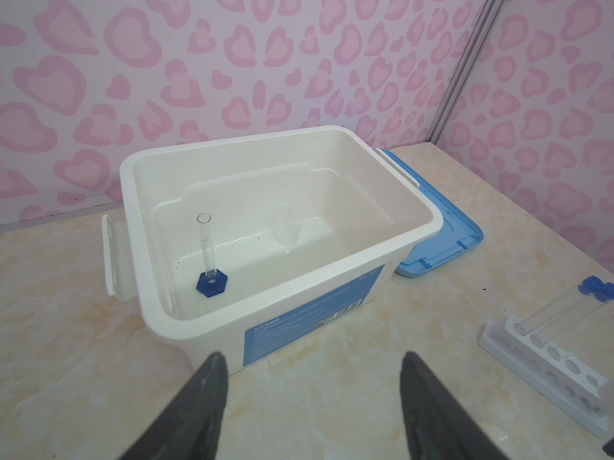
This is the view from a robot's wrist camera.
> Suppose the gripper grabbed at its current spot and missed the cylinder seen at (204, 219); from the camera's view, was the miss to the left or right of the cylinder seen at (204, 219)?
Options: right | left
right
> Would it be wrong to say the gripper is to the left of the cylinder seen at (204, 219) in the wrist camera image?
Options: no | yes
yes
